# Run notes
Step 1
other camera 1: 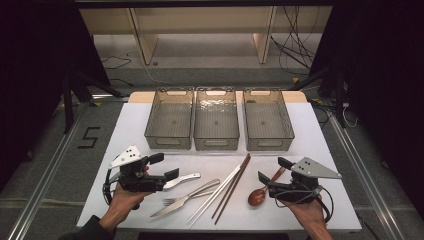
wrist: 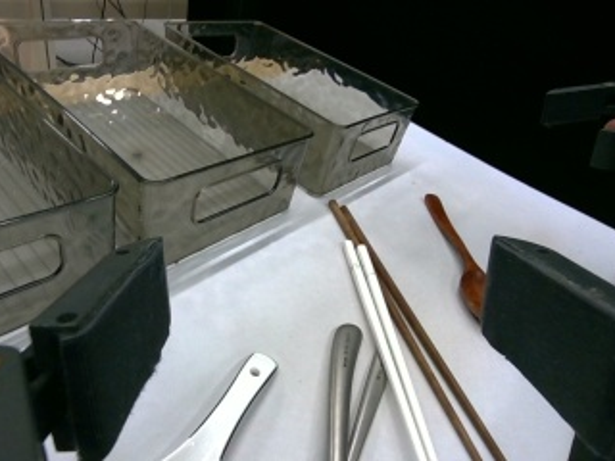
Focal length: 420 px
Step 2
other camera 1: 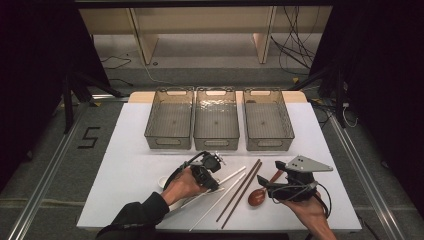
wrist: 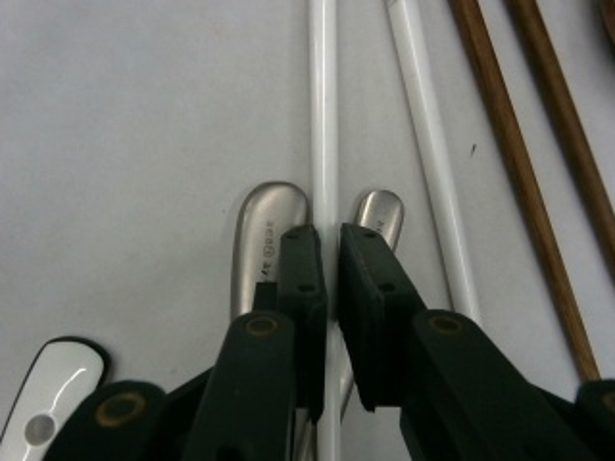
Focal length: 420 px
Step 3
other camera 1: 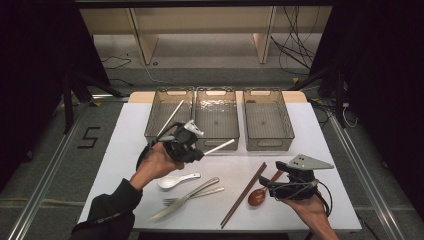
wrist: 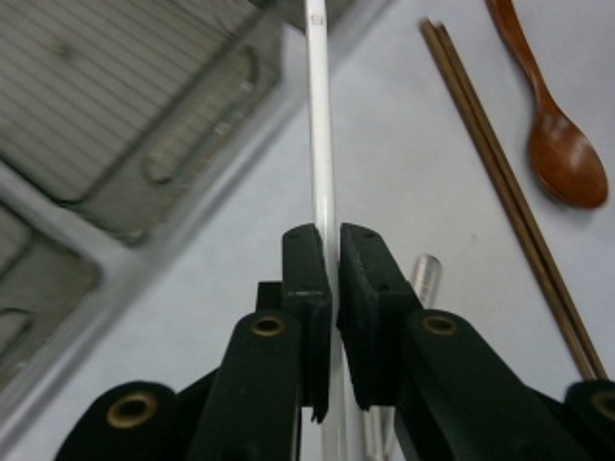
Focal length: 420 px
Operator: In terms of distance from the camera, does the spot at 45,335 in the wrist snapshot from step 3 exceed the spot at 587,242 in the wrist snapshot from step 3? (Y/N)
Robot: N
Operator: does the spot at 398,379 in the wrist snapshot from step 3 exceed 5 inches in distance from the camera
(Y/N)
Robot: N
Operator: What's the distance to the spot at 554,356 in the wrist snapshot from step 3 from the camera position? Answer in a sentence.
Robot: The camera's distance to the spot at 554,356 in the wrist snapshot from step 3 comes out to 9.2 inches.
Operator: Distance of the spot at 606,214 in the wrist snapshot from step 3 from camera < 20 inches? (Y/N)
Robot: Y
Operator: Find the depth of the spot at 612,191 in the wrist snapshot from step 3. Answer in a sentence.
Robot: The spot at 612,191 in the wrist snapshot from step 3 lies at roughly 10.4 inches from the camera.
